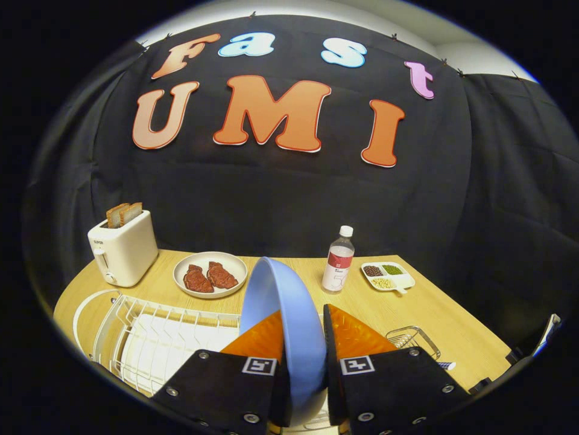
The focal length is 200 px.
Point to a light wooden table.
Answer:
[458,326]

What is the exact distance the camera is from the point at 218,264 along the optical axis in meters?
0.501

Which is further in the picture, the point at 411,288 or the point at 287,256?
the point at 287,256

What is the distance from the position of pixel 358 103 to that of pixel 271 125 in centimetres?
31.5

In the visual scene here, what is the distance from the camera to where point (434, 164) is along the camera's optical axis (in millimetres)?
638

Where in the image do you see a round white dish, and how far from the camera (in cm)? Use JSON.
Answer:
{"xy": [210, 275], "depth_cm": 44.8}

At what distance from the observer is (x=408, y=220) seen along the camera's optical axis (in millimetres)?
720

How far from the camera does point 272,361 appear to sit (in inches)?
2.45

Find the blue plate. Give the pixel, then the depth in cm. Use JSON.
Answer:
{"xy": [286, 314], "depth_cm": 9.6}

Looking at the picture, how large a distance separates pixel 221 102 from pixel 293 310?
0.665 metres

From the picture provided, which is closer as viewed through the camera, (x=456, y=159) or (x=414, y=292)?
(x=414, y=292)

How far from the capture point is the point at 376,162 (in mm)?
621

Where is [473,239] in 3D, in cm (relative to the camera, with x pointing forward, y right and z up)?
(60.1, 83.5, -10.5)

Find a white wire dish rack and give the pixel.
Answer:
[157, 339]

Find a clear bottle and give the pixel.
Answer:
(339, 260)

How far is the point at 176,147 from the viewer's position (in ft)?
1.773

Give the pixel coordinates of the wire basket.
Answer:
(413, 339)

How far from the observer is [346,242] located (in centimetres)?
42.6

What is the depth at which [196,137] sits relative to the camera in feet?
1.759

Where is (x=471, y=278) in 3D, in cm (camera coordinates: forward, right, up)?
(58.4, 84.7, -32.0)

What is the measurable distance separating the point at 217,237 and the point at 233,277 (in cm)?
24.3

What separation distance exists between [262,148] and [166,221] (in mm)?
445

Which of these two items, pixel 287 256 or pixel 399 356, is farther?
pixel 287 256
